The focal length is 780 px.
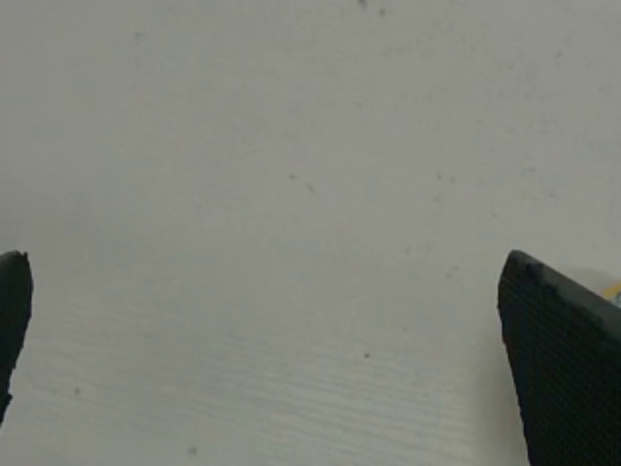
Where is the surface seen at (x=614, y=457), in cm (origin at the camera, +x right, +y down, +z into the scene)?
(3.8, 2.8, 9.9)

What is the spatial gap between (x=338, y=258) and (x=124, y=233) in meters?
0.115

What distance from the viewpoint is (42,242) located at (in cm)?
39.5

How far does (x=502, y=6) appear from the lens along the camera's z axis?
19.95 inches

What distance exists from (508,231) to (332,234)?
10.5cm

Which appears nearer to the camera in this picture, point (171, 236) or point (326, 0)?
point (171, 236)

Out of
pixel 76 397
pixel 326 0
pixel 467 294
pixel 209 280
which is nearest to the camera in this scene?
pixel 76 397

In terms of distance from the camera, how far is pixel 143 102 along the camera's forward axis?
1.418 feet

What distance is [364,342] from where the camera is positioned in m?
0.411

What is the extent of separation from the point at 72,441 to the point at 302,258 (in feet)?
0.478

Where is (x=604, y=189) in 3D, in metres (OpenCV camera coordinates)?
(0.179, -0.027, 0.473)

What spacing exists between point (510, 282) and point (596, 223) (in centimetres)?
34.7

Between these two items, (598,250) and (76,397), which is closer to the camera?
(76,397)

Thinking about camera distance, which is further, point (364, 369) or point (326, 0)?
point (326, 0)

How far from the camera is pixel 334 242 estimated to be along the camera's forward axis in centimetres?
42.6

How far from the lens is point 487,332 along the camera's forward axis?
42.6 cm

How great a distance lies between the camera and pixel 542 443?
5.03 inches

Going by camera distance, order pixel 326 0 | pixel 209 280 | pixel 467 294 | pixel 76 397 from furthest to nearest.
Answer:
1. pixel 326 0
2. pixel 467 294
3. pixel 209 280
4. pixel 76 397

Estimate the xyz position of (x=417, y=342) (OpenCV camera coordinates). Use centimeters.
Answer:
(5.7, 5.7, 41.7)

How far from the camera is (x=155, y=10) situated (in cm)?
45.4

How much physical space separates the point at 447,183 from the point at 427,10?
4.78 inches

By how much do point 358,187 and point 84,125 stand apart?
15.6 centimetres

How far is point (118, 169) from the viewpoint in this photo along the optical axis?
416 millimetres
